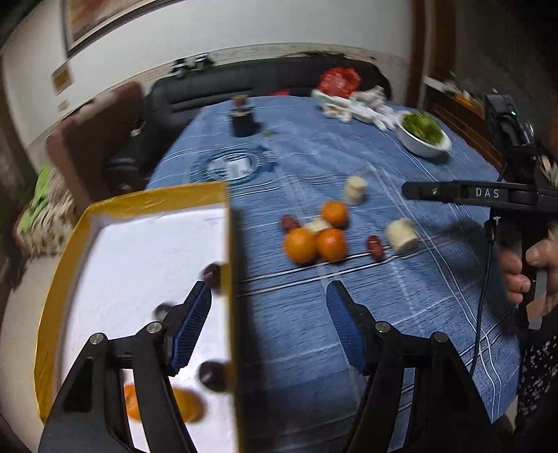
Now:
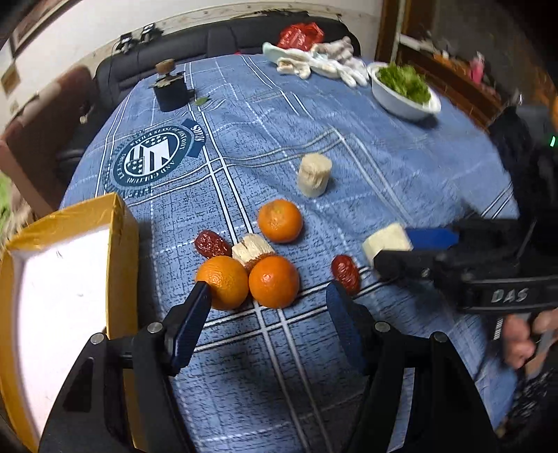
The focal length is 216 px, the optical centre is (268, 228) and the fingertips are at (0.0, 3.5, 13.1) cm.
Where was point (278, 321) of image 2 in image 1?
[331, 273]
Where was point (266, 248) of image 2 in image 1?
[327, 225]
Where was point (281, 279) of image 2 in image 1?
[338, 239]
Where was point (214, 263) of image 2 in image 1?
[297, 228]
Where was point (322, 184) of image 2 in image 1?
[360, 196]
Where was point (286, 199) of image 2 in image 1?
[337, 202]
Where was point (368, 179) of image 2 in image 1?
[390, 197]
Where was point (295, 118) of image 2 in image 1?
[340, 153]
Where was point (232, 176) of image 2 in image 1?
[299, 187]
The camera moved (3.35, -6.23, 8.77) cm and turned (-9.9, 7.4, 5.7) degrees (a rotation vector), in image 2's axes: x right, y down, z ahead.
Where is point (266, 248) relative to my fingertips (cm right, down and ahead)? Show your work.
In image 1: (327, 225)
Lens distortion: small
Corrected for the turn = (327, 225) rotated by (9.9, -7.4, -5.7) degrees = (296, 183)
Shift in y = 183 - 248 = -65 px
Pixels from centre = 183 - 228 = -45 px
Depth = (focal length * move down - pixels from centre * move ahead) / shift = (216 * (-6.23) - (-45) * 8.77) / (-65) = (-1345.68 - (-394.65)) / (-65) = -951.03 / (-65) = 14.6 cm
Right of the camera = (x - centre x) * depth / focal length = (266 - 268) * 14.6 / 216 = -0.1 cm
Down from the camera = (y - centre y) * depth / focal length = (248 - 228) * 14.6 / 216 = 1.4 cm
Offset = (right, down, depth) - fingertips = (-0.1, 1.4, 14.6) - (0.0, 3.5, 13.1) = (-0.1, -2.1, 1.5) cm
Between the fingers? no
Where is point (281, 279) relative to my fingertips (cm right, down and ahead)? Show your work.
In image 1: (338, 239)
Lens distortion: small
Corrected for the turn = (338, 239) rotated by (9.9, -7.4, -5.7) degrees = (308, 196)
Shift in y = 196 - 279 = -83 px
Pixels from centre = 196 - 228 = -32 px
Depth = (focal length * move down - pixels from centre * move ahead) / shift = (216 * (-6.23) - (-32) * 8.77) / (-83) = (-1345.68 - (-280.64)) / (-83) = -1065.04 / (-83) = 12.8 cm
Right of the camera = (x - centre x) * depth / focal length = (281 - 268) * 12.8 / 216 = 0.8 cm
Down from the camera = (y - centre y) * depth / focal length = (279 - 228) * 12.8 / 216 = 3.0 cm
Offset = (right, down, depth) - fingertips = (0.8, 3.0, 12.8) - (0.0, 3.5, 13.1) = (0.8, -0.5, -0.3) cm
Between the fingers? yes
